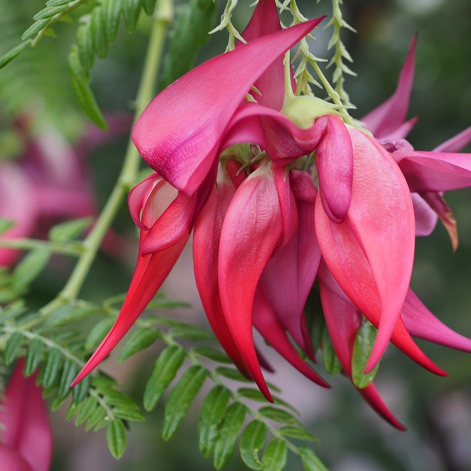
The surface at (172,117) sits 0.212 meters from the camera.
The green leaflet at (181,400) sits 0.258 meters from the camera.
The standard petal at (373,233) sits 0.206 meters from the camera.
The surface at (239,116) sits 0.204 meters from the camera.
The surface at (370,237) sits 0.206 meters from the camera.
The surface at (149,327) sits 0.273 meters from the camera.
